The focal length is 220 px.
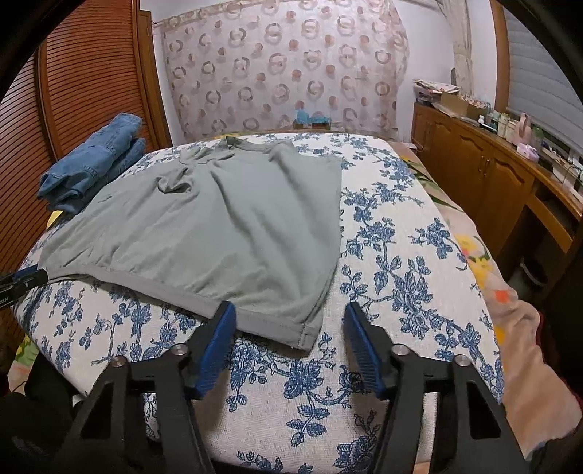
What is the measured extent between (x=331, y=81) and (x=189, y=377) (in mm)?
2116

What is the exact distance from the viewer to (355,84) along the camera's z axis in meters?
1.522

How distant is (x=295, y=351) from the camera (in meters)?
0.119

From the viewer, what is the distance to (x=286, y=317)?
127mm

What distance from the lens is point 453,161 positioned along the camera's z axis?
120.1 cm

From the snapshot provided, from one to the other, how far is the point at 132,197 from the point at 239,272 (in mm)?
214

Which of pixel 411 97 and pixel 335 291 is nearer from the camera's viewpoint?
pixel 335 291

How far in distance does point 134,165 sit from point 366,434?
1.906 feet

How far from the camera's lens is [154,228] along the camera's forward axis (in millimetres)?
196

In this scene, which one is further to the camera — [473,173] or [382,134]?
[382,134]

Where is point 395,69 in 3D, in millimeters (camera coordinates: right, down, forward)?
(876, -1528, 1347)

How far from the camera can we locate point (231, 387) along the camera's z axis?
0.339 feet

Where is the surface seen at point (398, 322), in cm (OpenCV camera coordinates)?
(6.6, 4.6, 12.5)

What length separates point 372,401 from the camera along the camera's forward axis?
3.64 inches

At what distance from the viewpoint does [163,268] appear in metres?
0.160

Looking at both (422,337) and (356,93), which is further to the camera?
(356,93)

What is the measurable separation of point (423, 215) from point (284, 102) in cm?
198.4

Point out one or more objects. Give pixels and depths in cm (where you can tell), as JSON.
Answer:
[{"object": "wooden cabinet", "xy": [492, 182]}, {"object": "bed cover", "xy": [400, 255], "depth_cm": 16.6}, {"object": "grey-green garment", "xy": [218, 226], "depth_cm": 19.2}]
